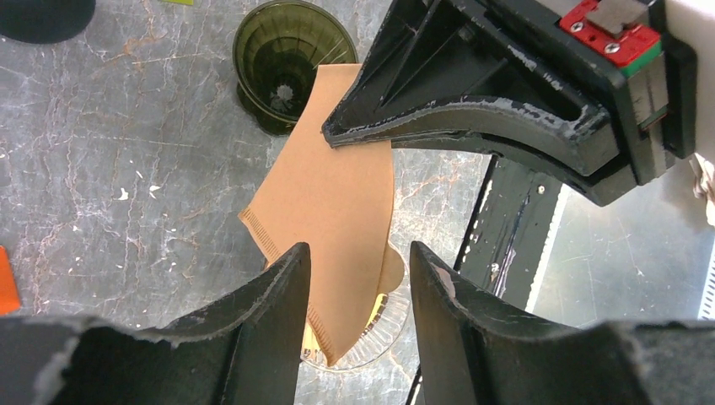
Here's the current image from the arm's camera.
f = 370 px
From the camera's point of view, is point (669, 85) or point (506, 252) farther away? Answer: point (506, 252)
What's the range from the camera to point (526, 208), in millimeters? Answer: 482
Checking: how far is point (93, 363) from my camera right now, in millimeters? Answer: 34
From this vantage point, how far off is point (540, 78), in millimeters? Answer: 98
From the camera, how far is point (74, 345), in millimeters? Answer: 32
